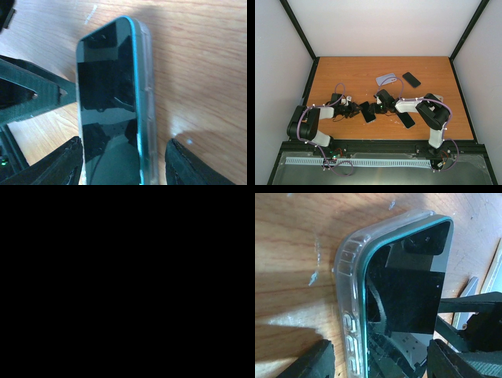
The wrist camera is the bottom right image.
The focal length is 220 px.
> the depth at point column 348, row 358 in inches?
4 in
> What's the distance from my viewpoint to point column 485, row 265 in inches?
17 in
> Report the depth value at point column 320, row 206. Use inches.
3 in
